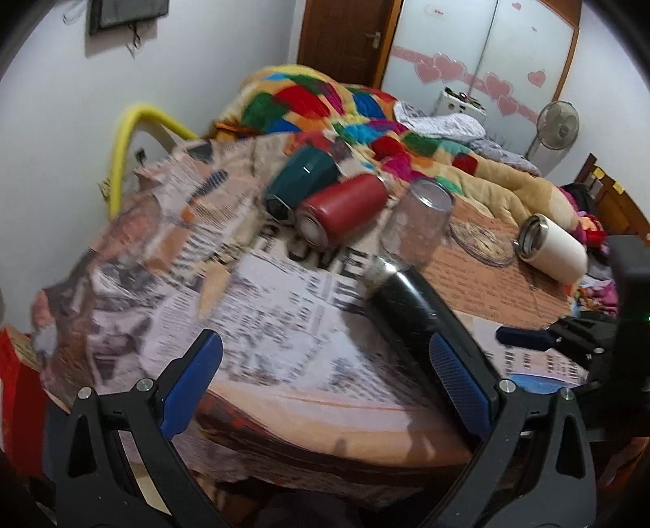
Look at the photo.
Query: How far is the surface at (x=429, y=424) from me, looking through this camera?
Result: 17.8 centimeters
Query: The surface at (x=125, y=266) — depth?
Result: 28.8 centimeters
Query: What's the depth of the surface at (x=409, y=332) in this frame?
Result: 18.2 centimeters
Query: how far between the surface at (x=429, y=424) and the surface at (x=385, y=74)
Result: 222.0 centimeters
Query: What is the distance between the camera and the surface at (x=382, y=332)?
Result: 20.6 centimeters
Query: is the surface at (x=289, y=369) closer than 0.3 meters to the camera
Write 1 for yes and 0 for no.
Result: 1
